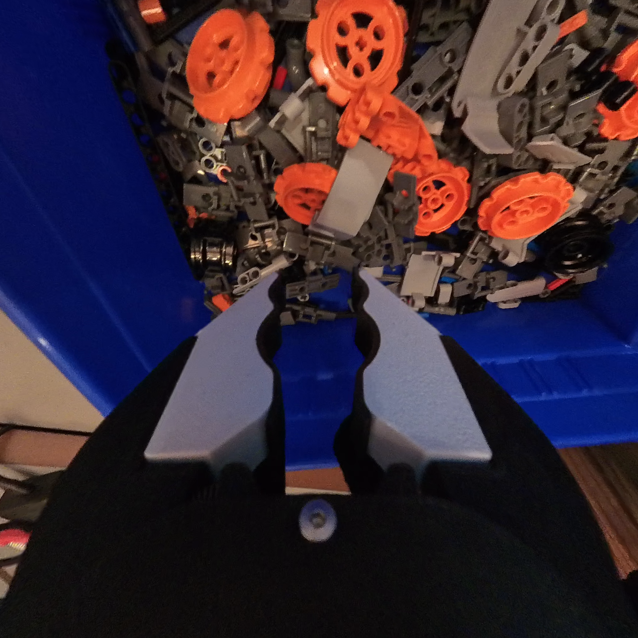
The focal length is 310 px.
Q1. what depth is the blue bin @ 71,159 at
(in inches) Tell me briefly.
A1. 4.1 inches.

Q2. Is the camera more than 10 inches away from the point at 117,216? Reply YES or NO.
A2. NO

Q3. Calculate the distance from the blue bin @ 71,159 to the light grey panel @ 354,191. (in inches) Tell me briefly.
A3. Roughly 4.3 inches.

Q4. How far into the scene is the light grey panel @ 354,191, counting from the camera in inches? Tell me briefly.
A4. It's about 5.7 inches away.

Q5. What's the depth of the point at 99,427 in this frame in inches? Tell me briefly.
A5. Close to 2.7 inches.

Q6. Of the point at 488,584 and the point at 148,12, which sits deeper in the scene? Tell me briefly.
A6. The point at 148,12.

